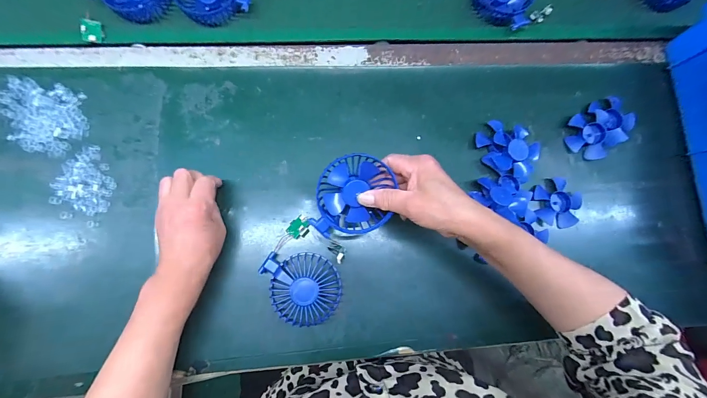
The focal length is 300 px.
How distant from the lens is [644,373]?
0.852ft

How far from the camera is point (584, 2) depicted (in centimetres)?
48.7

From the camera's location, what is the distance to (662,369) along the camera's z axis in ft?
0.851

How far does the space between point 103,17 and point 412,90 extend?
44.6 cm

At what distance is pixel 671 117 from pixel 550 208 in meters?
0.250

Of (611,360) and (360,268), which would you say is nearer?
(611,360)

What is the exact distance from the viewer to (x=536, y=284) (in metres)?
0.310

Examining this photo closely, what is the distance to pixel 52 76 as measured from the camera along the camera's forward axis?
1.287 ft

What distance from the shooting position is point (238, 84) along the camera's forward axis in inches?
16.27

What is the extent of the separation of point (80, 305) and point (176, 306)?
0.171 m

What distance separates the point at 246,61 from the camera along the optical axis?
0.426 meters

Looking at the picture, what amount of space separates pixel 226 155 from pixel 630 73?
0.619 m

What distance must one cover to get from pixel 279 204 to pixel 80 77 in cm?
31.5

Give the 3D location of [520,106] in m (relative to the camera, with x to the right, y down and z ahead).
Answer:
(0.244, -0.136, 0.436)

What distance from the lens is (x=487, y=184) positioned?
411mm

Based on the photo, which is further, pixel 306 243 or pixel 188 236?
pixel 306 243

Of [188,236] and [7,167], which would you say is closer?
[188,236]

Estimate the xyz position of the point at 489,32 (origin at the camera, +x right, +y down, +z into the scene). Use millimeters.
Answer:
(212, -259, 464)

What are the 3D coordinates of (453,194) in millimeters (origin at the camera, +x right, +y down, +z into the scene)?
(101, -5, 301)

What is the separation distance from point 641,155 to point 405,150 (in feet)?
1.212

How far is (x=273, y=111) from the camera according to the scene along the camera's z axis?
416 millimetres
